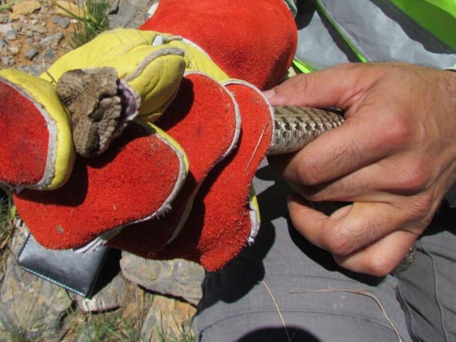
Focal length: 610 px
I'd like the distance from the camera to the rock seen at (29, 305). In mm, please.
540 millimeters
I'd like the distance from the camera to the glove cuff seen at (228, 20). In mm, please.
370 millimeters
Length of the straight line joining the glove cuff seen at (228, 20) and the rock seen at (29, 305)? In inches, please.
12.9 inches
